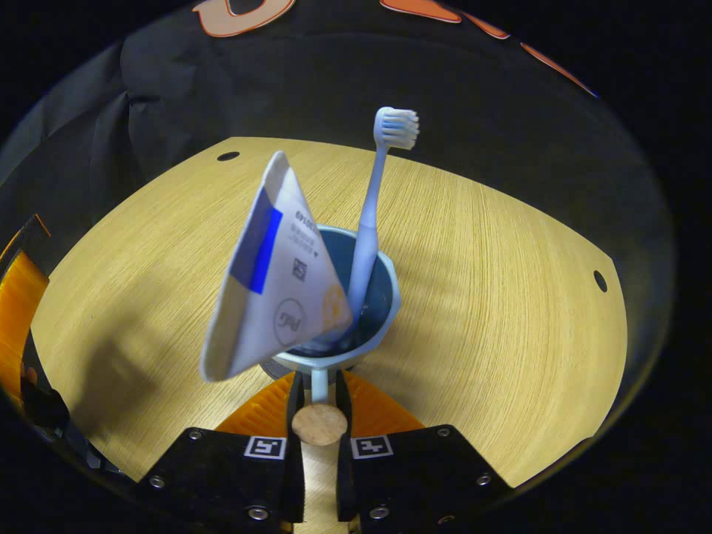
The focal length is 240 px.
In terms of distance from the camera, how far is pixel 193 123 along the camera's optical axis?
41.2 cm

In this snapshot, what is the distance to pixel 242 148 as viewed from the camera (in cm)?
48.4

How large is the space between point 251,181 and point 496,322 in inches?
17.45

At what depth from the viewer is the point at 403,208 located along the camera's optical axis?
0.333m

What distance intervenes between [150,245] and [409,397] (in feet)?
1.349

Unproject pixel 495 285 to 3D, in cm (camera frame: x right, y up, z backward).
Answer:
(17.3, -2.4, -25.3)

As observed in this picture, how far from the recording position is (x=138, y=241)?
0.268m

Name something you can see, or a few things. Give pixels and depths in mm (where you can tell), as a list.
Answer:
- white toothpaste tube (277,289)
- pale blue cup (385,311)
- wooden desk (492,297): 242 mm
- dark round coaster (271,366)
- blue toothbrush (367,222)

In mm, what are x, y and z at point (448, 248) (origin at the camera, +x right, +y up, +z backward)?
(118, 27, -286)

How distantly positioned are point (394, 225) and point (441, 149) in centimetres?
22.7

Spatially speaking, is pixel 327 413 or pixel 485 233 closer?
pixel 327 413

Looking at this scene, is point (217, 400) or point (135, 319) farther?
point (135, 319)

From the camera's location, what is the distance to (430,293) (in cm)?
24.2

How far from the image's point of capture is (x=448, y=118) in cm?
29.6

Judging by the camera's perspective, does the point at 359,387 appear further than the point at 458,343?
No

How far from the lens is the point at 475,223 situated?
32.5cm

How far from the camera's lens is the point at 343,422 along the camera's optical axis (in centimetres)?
7.7

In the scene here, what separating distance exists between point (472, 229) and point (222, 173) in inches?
18.78
